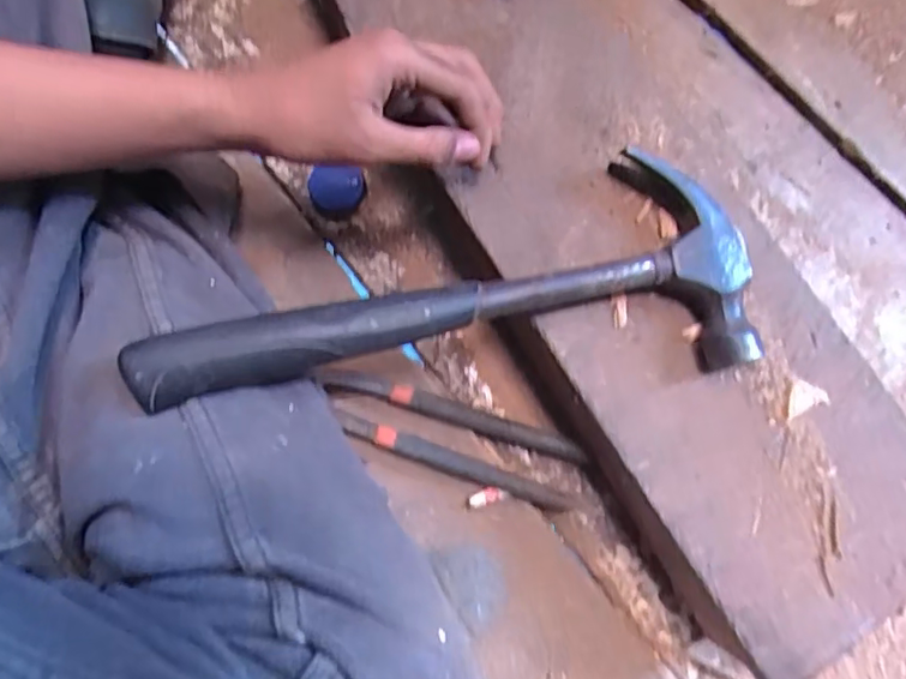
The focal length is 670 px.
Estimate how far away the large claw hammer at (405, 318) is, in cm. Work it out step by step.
Opposite edges: (116, 359), (746, 314)
Actual size across the view ≈ 32.8 cm
Size in pixels = √((746 − 116)² + (359 − 314)²) = 632 px
Distance from the camera = focal length × actual size / size in pixels = 670 × 32.8 / 632 = 34.8 cm
